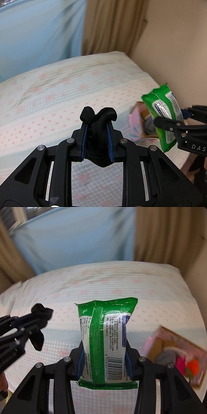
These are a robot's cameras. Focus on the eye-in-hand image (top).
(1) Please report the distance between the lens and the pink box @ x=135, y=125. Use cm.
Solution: 39.4 cm.
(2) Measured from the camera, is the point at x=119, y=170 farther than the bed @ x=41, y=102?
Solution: Nope.
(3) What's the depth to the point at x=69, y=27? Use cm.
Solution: 61.7 cm.
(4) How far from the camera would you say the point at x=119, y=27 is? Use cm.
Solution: 69.6 cm.
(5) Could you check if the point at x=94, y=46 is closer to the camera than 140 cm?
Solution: Yep.
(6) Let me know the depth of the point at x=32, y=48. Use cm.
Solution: 56.5 cm.
